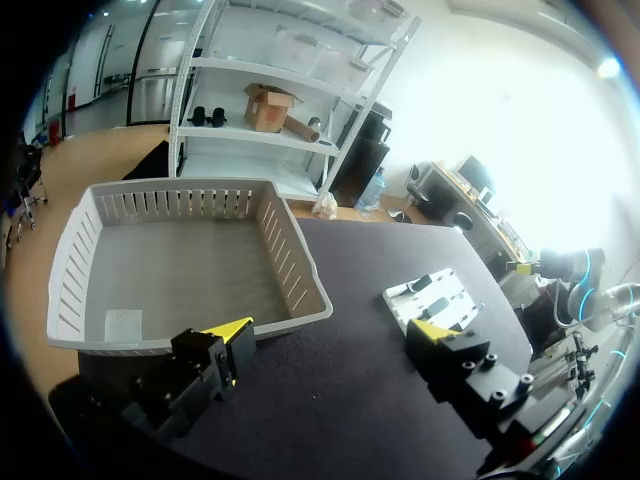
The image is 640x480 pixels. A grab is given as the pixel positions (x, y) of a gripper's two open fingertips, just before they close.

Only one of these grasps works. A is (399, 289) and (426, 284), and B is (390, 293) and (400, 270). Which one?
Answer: A

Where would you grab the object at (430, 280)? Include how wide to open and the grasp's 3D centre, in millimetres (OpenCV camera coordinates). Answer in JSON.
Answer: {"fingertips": [[404, 276], [418, 299]], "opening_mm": 59, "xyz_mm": [162, 86, 390]}

